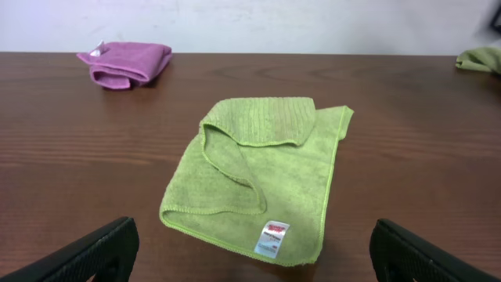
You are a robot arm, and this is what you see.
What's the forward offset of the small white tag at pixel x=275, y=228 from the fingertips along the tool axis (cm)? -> Roughly 11.9 centimetres.
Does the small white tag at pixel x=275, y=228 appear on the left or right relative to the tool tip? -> right
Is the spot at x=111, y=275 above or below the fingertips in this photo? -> Below.
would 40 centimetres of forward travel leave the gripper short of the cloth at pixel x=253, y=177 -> No
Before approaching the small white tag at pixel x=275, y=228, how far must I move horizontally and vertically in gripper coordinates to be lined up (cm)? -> Right by 2.4 centimetres, down by 11.7 centimetres.
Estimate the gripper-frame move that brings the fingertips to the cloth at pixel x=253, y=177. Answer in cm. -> Right by 0.1 centimetres, down by 9.7 centimetres, forward by 17.9 centimetres.
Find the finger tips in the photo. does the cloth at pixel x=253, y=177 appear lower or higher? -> Higher.
